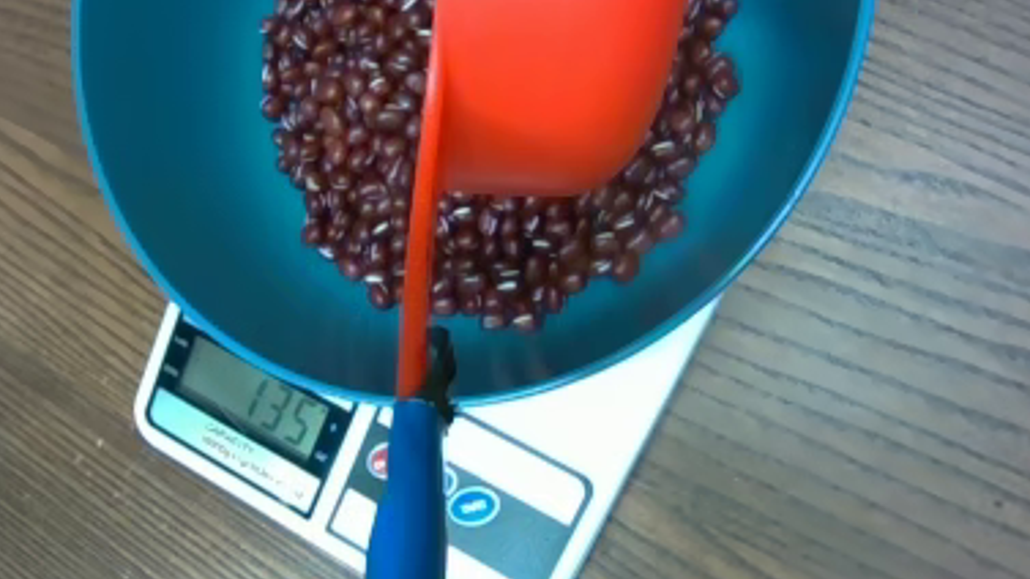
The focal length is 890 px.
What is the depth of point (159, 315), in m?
0.31
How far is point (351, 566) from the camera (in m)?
0.28
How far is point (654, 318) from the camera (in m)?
0.18
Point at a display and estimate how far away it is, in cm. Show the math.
Location: (247, 402)
Opposite edges: (186, 361), (318, 433)
Size in pixels = sqrt((318 - 186)^2 + (433 - 361)^2) = 150 px
Actual size ≈ 5.0 cm
Distance = focal length * actual size / size in pixels = 890 * 5.0 / 150 = 29.7 cm
